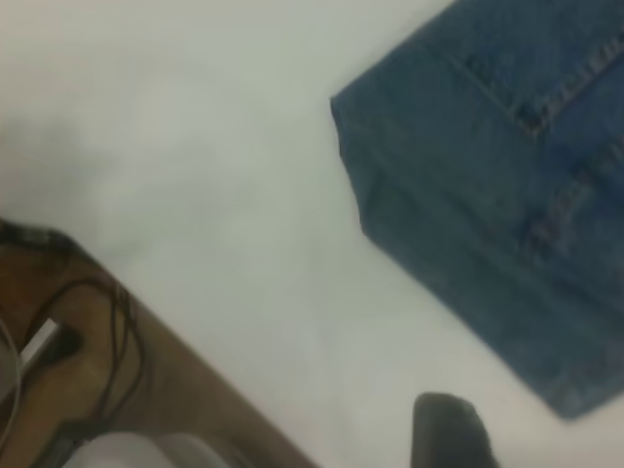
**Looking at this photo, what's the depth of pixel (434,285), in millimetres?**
Somewhere near 538 millimetres.

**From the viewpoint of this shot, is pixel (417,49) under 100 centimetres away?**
yes

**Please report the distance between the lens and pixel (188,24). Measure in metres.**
0.625 metres from the camera.

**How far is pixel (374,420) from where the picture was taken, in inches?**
21.0 inches.

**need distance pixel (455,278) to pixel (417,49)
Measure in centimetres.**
Best guess: 15.0 centimetres.

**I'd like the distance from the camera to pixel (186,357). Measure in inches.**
Close to 22.5 inches.

